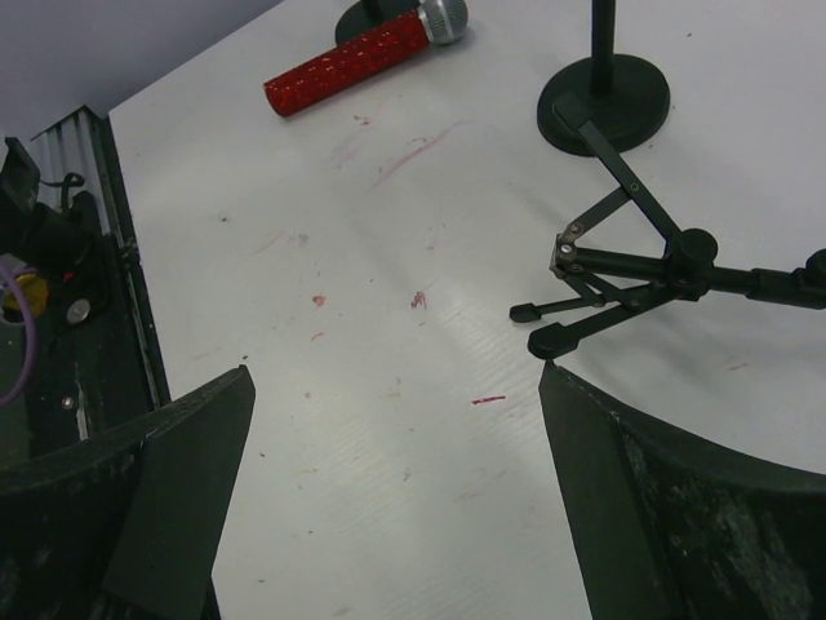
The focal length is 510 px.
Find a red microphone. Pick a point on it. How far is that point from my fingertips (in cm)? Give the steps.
Where the fingertips would meet: pixel (395, 380), depth ≈ 14.9 cm
Red microphone: pixel (436, 22), depth ≈ 51.5 cm
Ahead = object depth - fingertip depth = 51.5 - 14.9 = 36.6 cm
Right of the fingertips ≈ 2.7 cm
Down from the fingertips ≈ -31.6 cm
Straight-line distance = √(ahead² + right² + down²) = √(36.6² + 2.7² + (-31.6)²) = 48.4 cm
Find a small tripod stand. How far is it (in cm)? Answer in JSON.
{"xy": [684, 274], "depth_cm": 27.6}
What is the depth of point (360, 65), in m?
0.539
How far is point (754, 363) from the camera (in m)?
0.322
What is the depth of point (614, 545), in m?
0.096
